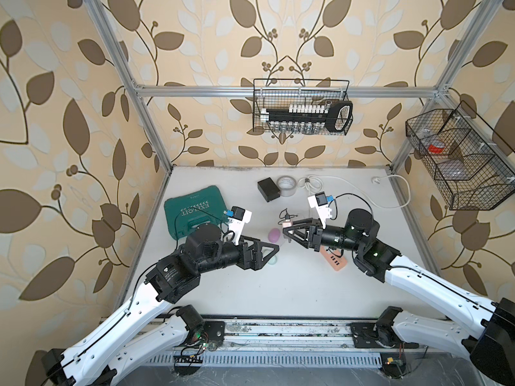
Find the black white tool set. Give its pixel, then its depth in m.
(337, 116), 0.849 m
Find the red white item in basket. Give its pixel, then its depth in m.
(435, 149), 0.821 m
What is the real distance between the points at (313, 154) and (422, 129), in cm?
47.4
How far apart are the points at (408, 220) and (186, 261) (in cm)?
95.8
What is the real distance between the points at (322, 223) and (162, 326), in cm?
48.7
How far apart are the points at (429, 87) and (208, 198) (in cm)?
101.3
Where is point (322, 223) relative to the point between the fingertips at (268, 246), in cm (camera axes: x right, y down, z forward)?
13.9, -6.8, -3.7
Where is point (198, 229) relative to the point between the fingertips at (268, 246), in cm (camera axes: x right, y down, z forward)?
-14.7, -6.9, -15.1
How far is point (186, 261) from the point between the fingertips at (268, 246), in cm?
22.3
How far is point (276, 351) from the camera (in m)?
0.726
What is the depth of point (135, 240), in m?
1.010
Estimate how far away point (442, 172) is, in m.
0.728
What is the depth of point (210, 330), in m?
0.754
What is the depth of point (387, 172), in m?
1.216
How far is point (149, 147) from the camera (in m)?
1.115
